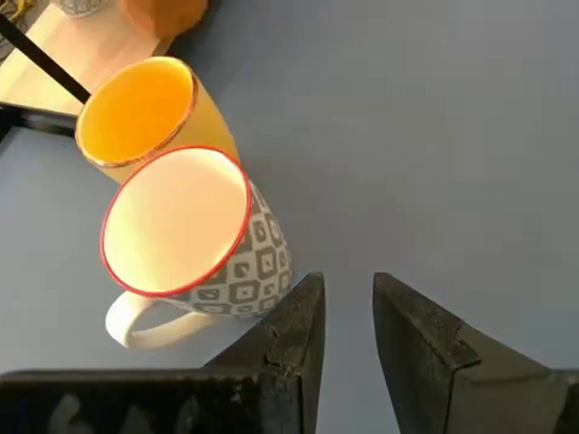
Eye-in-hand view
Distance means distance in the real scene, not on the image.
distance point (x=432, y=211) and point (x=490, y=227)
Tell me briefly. 4.0 cm or so.
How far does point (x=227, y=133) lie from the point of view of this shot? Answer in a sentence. Point (x=227, y=133) sits about 29.7 cm away.
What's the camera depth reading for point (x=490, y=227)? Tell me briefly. Roughly 25.9 cm.
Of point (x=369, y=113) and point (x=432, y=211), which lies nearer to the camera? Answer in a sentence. Point (x=432, y=211) is closer.
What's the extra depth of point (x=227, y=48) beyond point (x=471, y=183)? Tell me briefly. 14.3 cm.
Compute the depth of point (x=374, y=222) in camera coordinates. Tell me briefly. About 28.6 cm.
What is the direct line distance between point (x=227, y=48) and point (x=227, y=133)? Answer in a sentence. It's about 16.9 cm.
